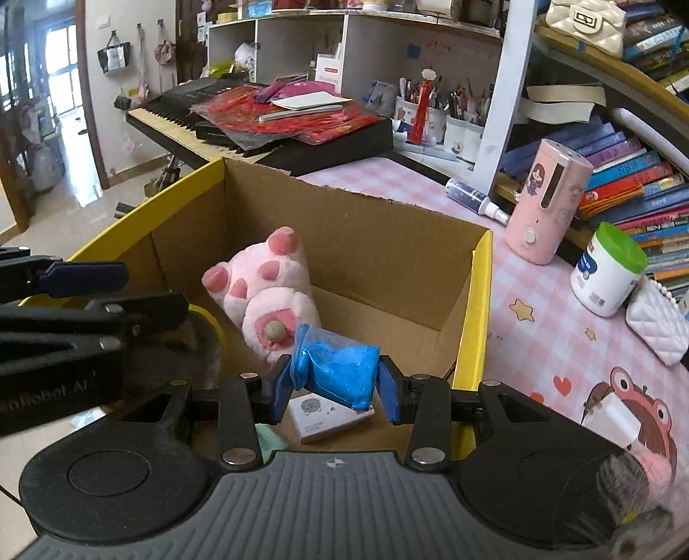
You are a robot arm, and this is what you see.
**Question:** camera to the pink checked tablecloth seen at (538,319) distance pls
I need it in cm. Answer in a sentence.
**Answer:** The estimated depth of the pink checked tablecloth seen at (538,319) from the camera is 31.9 cm.

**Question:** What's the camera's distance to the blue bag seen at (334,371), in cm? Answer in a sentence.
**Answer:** From where the picture was taken, the blue bag seen at (334,371) is about 13.2 cm away.

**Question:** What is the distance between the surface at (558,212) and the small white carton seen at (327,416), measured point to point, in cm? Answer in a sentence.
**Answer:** The vector from the surface at (558,212) to the small white carton seen at (327,416) has a length of 37.4 cm.

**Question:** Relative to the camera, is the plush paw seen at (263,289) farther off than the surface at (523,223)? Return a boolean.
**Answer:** False

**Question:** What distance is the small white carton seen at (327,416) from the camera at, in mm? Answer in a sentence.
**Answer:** The range from the camera to the small white carton seen at (327,416) is 211 mm.

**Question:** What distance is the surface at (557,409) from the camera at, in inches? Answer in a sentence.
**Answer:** The depth of the surface at (557,409) is 9.2 in.

